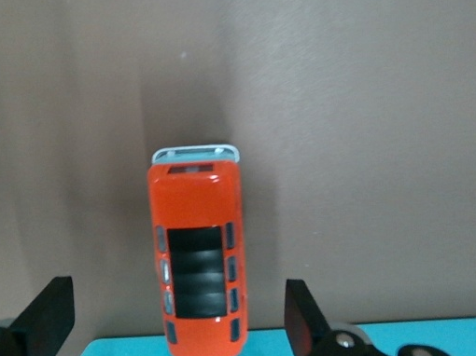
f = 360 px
Measured from the fingertips in the gripper frame, the orange toy bus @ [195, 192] lies 0.6 cm right, 4.2 cm up and 1.1 cm forward.
